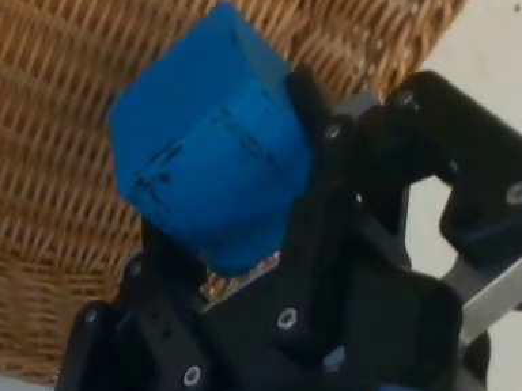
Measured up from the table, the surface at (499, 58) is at 0 cm.
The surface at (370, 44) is 5 cm above the table.
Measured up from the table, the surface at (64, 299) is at 3 cm.
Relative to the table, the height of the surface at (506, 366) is 0 cm.
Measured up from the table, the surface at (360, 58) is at 5 cm.
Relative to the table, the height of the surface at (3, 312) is 4 cm.
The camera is 33 cm above the table.
